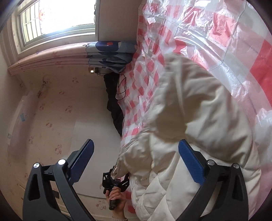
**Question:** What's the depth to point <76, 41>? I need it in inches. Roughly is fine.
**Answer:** Roughly 31 in from the viewpoint.

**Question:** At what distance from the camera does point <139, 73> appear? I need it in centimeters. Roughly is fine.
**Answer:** Close to 68 cm.

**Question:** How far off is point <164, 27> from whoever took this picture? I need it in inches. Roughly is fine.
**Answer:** I'd estimate 13 in.

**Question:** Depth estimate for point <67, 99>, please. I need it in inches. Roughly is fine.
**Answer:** Roughly 48 in.

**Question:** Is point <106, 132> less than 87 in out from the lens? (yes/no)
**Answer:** Yes

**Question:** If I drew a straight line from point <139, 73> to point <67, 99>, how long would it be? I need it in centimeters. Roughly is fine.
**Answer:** Around 113 cm.

